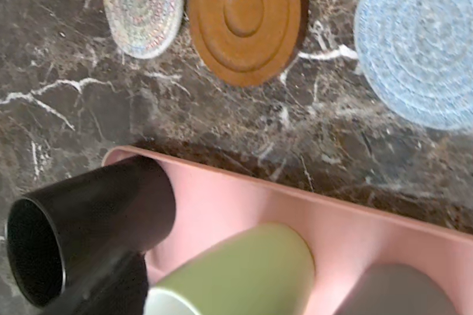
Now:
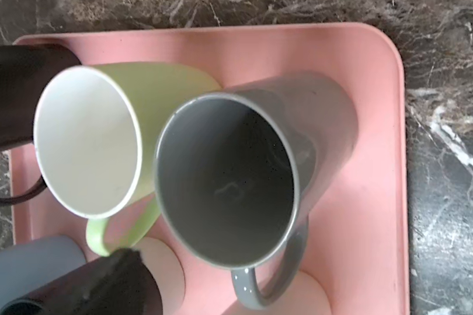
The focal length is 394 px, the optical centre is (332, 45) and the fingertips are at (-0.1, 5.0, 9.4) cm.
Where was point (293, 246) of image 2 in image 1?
out of view
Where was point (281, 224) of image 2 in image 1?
out of view
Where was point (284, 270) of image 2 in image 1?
out of view
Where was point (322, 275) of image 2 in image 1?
out of view
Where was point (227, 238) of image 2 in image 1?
out of view
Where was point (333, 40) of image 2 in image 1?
[445, 248]
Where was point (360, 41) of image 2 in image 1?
out of view
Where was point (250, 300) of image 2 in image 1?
out of view
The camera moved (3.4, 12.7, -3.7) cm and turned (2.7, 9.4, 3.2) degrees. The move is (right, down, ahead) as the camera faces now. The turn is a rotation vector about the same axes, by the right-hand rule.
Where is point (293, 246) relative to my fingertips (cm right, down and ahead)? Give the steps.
In image 1: out of view, so can't triangulate
Depth ≈ 24.9 cm
Right of the camera ≈ -2.5 cm
Down from the camera ≈ 11.9 cm
From the fingertips = (right, down, depth) − fingertips = (-2.5, 11.9, 24.9) − (-0.1, 5.0, 9.4) = (-2.4, 6.9, 15.5) cm
Between the fingers? no
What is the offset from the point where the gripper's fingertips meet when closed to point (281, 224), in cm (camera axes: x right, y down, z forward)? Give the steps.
In image 1: out of view, so can't triangulate
Depth ≈ 21.4 cm
Right of the camera ≈ -2.8 cm
Down from the camera ≈ 9.2 cm
From the fingertips = (right, down, depth) − fingertips = (-2.8, 9.2, 21.4) − (-0.1, 5.0, 9.4) = (-2.7, 4.2, 12.0) cm
Between the fingers? no
